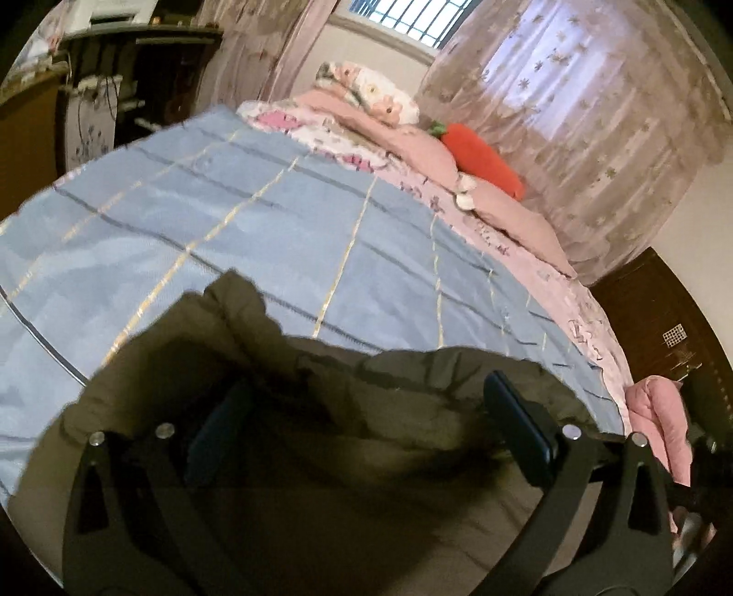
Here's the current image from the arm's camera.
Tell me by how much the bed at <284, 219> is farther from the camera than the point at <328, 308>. The gap is 64 millimetres.
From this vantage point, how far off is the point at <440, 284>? Looks like 466 millimetres.
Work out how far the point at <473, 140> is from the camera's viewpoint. Around 1059 millimetres.
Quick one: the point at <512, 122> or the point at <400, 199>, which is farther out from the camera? The point at <512, 122> is deeper.
